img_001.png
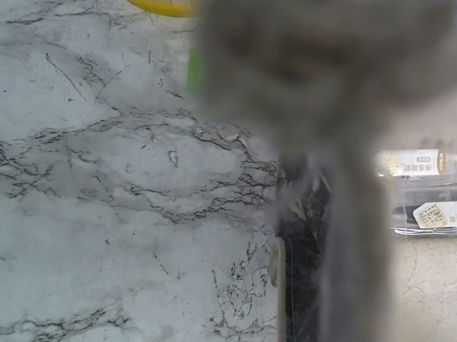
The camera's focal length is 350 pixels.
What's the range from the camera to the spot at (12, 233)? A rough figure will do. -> around 35 centimetres
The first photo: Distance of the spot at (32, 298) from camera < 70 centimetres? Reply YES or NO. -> YES
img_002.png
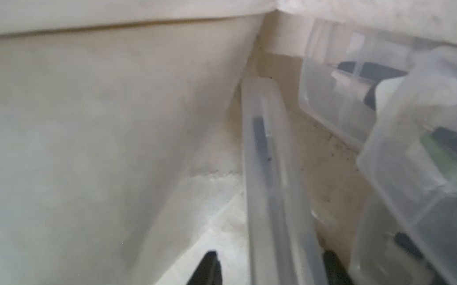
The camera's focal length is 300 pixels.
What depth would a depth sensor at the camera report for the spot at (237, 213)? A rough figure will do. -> around 15 centimetres
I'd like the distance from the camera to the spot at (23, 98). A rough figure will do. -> around 7 centimetres
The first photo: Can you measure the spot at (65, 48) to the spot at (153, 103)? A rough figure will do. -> around 10 centimetres
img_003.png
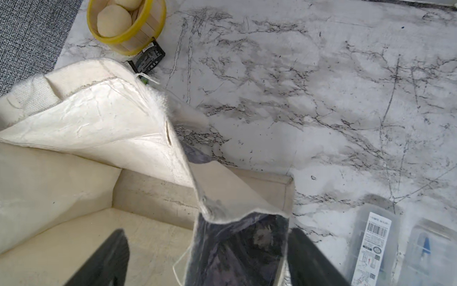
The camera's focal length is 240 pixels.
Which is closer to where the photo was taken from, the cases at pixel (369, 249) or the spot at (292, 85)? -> the cases at pixel (369, 249)
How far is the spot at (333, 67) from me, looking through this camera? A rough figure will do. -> around 39 centimetres
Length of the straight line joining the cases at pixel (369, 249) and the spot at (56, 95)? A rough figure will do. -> around 42 centimetres
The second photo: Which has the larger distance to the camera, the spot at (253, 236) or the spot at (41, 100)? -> the spot at (253, 236)
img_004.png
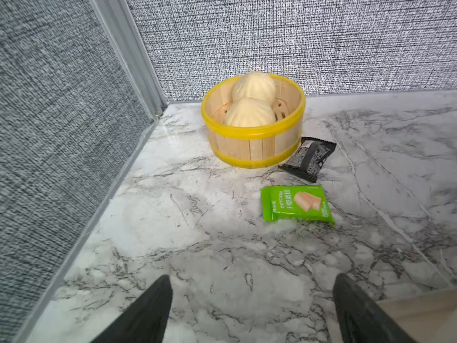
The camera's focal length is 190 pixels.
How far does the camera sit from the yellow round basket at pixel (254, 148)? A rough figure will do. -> around 26 centimetres
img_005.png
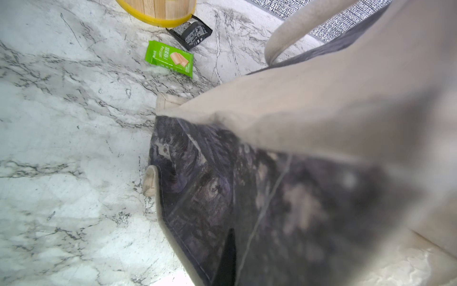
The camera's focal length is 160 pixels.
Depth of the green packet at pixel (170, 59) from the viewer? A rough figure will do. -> around 29 centimetres
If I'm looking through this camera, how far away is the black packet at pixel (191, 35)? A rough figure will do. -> around 31 centimetres
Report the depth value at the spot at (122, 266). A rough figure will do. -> around 21 centimetres
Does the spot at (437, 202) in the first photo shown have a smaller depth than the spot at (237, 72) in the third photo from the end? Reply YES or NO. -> YES
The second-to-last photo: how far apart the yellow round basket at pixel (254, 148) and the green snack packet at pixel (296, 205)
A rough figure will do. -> around 9 centimetres
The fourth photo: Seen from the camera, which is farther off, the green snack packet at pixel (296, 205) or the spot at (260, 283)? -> the green snack packet at pixel (296, 205)
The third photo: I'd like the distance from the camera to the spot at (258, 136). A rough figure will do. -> around 41 centimetres
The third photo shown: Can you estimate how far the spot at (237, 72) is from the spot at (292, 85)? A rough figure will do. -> around 10 centimetres
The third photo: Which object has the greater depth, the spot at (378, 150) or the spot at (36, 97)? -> the spot at (378, 150)
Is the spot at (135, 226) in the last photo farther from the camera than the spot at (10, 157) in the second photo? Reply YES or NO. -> YES
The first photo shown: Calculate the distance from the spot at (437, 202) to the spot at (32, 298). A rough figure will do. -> around 32 centimetres
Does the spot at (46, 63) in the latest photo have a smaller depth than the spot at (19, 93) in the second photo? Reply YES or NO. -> NO
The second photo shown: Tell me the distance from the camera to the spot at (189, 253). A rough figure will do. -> around 17 centimetres
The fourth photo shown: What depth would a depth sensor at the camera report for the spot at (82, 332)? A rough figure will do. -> around 19 centimetres
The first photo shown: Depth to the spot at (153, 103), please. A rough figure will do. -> around 37 centimetres
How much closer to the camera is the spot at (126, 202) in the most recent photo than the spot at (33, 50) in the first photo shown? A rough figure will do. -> 18 centimetres
